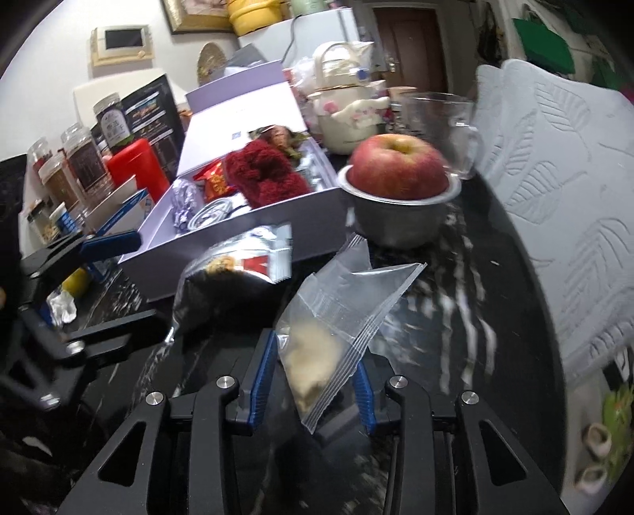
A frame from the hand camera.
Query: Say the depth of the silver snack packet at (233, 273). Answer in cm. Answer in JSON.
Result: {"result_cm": 14.7}
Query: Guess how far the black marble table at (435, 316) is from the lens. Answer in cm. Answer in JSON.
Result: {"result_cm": 14.6}
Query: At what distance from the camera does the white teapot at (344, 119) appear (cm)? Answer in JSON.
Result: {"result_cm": 29.8}
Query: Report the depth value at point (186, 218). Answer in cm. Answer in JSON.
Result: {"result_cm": 29.1}
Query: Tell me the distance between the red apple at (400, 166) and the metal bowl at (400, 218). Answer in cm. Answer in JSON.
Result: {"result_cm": 3.5}
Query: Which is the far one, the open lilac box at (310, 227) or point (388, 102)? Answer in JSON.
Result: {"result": "point (388, 102)"}
